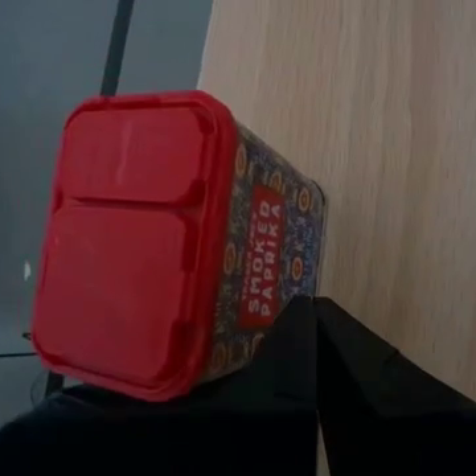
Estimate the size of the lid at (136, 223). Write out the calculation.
Actual size ≈ 6.0 cm
Endpoints: (114, 389), (153, 96)
Size in pixels = √((153 − 114)² + (389 − 96)²) = 296 px
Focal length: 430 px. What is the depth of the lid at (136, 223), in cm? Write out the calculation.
Distance from the camera = focal length × actual size / size in pixels = 430 × 6.0 / 296 = 8.7 cm
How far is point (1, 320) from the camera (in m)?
1.527
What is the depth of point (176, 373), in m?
0.083
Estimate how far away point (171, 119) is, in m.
0.086
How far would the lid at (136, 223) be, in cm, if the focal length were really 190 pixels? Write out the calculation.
Distance from the camera = focal length × actual size / size in pixels = 190 × 6.0 / 296 = 3.9 cm
